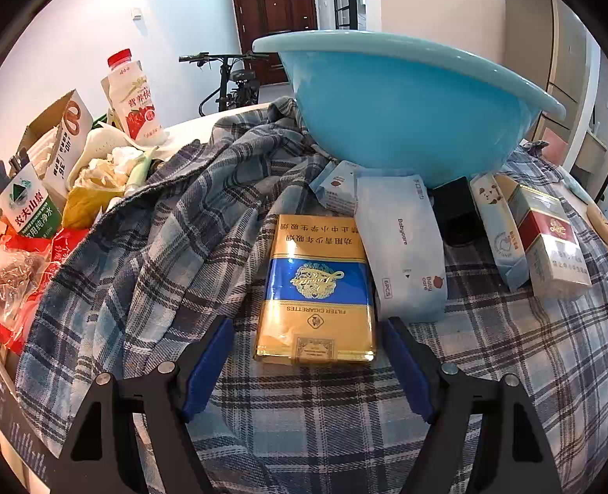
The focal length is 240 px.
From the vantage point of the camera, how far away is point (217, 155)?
0.170m

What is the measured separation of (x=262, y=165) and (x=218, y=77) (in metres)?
2.374

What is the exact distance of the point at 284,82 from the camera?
3.164 metres

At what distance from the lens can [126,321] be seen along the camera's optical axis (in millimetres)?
104

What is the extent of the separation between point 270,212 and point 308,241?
3.9 centimetres

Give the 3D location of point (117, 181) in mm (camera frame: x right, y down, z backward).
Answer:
(-221, -81, -215)

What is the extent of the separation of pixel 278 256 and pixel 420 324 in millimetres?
88

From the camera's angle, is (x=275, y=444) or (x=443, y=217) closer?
(x=275, y=444)

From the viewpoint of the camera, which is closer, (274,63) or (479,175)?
(479,175)

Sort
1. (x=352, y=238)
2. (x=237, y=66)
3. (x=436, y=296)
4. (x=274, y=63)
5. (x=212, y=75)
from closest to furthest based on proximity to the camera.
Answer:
(x=436, y=296), (x=352, y=238), (x=212, y=75), (x=237, y=66), (x=274, y=63)

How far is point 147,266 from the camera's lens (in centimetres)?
11.4

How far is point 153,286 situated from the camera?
117 mm

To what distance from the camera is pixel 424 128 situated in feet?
0.403

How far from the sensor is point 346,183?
6.43 inches

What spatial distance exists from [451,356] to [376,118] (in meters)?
0.150

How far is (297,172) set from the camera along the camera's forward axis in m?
0.193

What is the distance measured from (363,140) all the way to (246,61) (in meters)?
3.885

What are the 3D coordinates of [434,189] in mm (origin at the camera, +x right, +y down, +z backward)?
(102, -46, -165)

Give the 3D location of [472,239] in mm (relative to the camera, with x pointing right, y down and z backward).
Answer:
(121, -7, -142)

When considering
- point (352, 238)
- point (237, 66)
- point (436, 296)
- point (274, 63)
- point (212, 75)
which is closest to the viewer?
point (436, 296)

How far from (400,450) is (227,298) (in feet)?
0.397

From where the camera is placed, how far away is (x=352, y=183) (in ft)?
0.535

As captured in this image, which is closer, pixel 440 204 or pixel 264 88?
pixel 440 204
